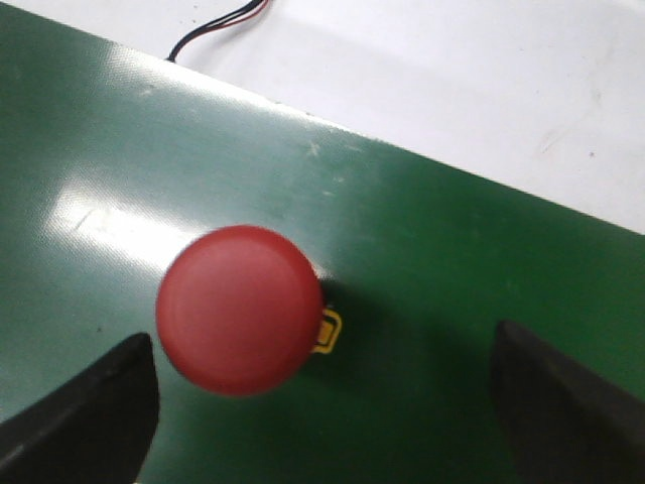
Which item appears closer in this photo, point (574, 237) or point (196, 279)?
point (196, 279)

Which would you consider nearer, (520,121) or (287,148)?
(287,148)

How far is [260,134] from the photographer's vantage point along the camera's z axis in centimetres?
19.3

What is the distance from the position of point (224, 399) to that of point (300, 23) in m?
0.204

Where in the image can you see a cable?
[217, 24]

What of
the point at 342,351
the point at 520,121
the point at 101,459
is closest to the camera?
the point at 101,459

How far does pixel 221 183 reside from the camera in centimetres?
19.0

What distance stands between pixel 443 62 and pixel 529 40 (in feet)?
0.170

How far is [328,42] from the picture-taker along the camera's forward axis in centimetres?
27.8

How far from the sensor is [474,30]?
28.4 cm

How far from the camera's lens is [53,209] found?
186 millimetres

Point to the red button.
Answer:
(240,308)

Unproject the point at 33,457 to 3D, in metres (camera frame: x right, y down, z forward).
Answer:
(-0.039, 0.031, 0.069)

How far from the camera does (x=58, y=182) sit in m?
0.187

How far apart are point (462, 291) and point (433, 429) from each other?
51mm

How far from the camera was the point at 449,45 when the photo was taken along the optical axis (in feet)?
0.926

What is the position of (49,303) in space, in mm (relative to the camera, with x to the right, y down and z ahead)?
(-97, 26, 180)

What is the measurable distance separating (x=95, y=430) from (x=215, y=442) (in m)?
0.100

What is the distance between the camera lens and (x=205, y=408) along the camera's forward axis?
0.585 feet
